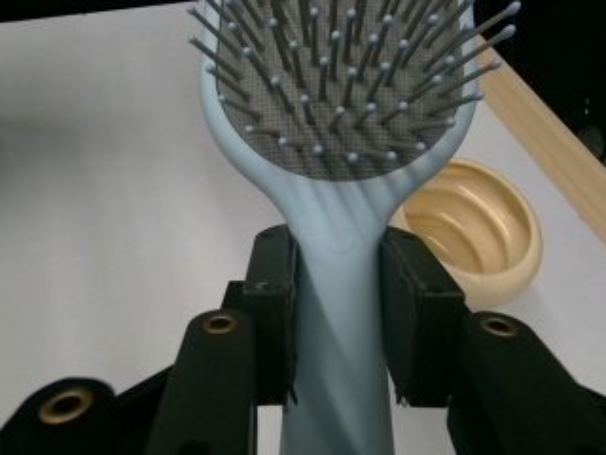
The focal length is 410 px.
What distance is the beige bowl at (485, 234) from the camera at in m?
0.283
